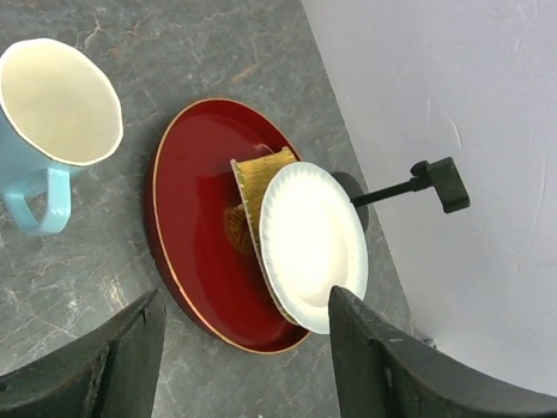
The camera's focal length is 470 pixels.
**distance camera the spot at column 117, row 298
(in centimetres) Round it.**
About 40 centimetres from the camera.

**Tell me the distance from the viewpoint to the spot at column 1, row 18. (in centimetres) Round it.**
Roughly 39 centimetres from the viewpoint.

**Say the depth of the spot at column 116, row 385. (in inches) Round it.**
It's roughly 4 inches from the lens.

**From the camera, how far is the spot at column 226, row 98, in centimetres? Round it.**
It's 56 centimetres away.

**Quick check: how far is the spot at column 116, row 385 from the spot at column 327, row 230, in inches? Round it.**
It comes to 21 inches.

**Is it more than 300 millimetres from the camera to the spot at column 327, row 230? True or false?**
True.

